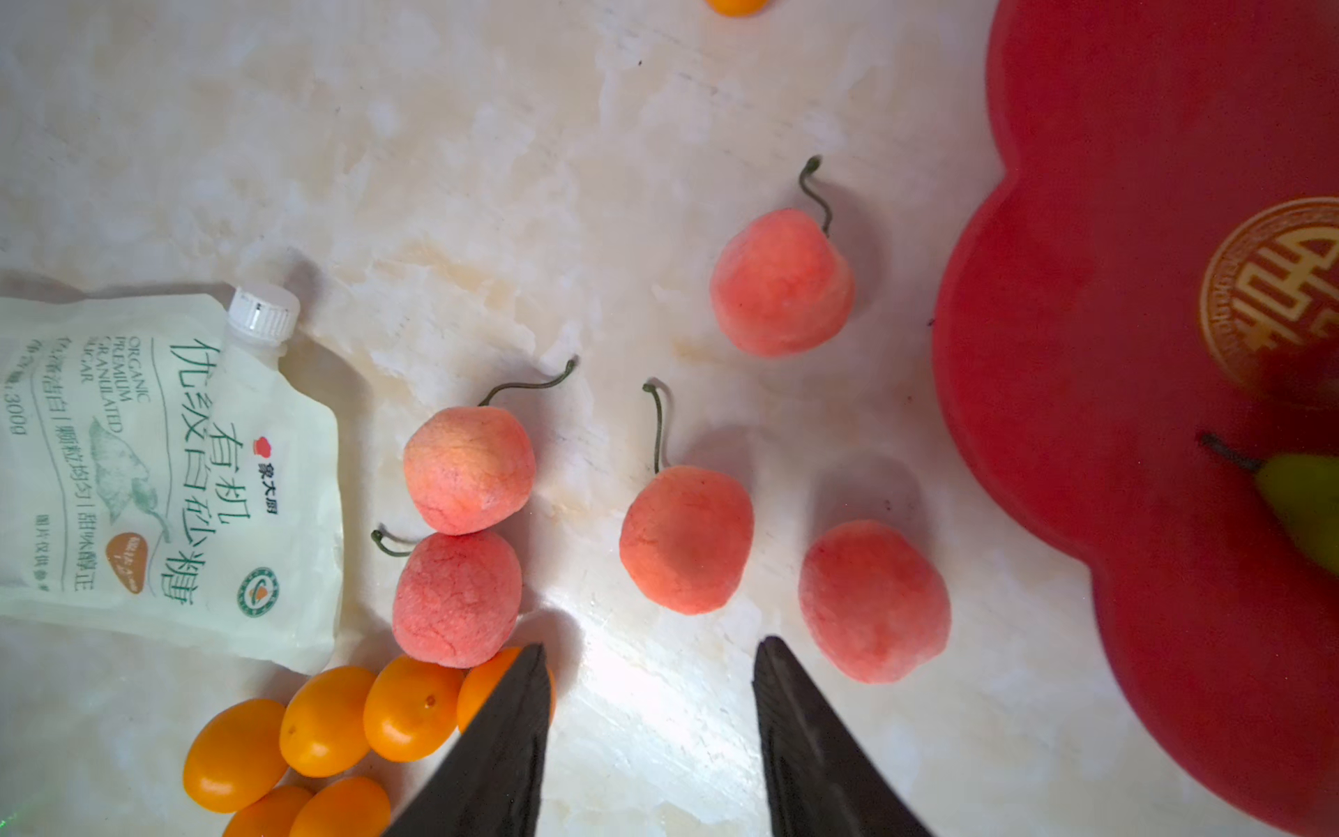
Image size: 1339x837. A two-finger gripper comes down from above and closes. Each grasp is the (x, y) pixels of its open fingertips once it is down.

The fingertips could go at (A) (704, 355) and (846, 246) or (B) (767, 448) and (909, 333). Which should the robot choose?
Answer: A

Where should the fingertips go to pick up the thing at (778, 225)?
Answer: [[735, 413], [819, 181]]

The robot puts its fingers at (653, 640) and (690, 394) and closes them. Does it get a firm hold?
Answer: Yes

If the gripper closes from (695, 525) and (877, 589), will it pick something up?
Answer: No

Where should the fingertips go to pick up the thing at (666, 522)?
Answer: [[607, 490], [778, 555]]

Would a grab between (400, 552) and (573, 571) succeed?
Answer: Yes

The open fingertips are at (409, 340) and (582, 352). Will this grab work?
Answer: No

